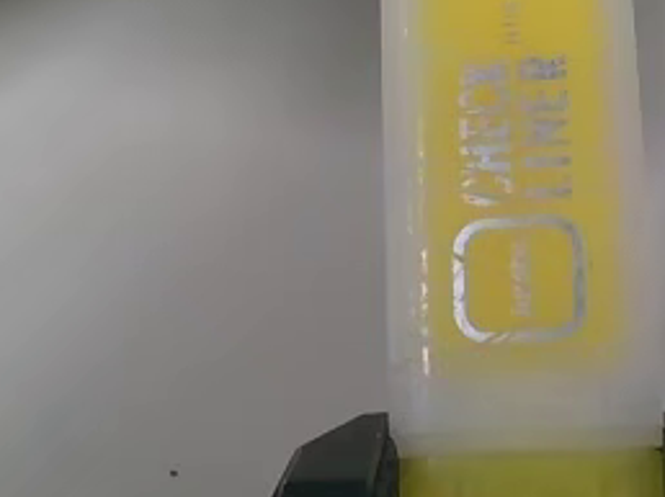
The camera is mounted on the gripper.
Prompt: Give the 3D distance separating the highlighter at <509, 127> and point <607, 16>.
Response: 0.015 m.

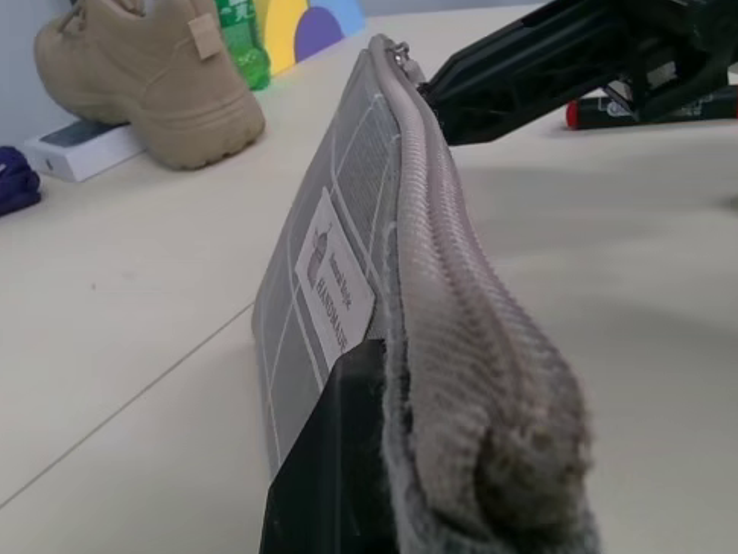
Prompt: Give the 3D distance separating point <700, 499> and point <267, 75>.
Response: 0.585 m.

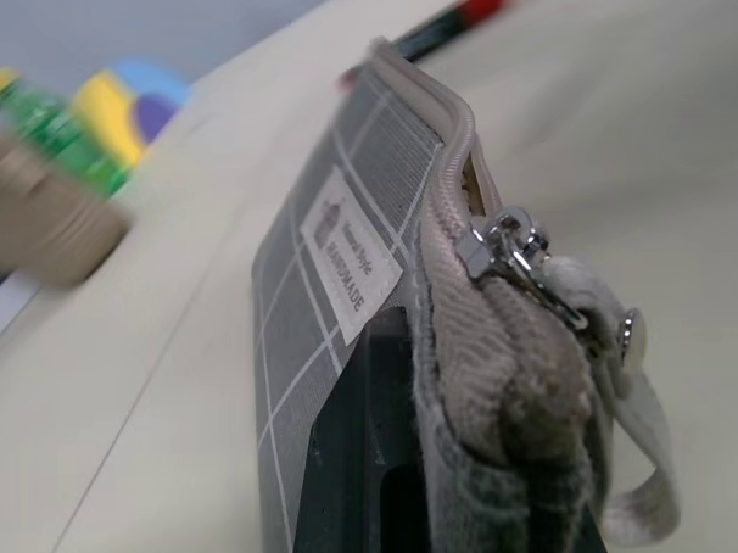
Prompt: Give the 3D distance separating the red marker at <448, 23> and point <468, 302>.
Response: 0.304 m.

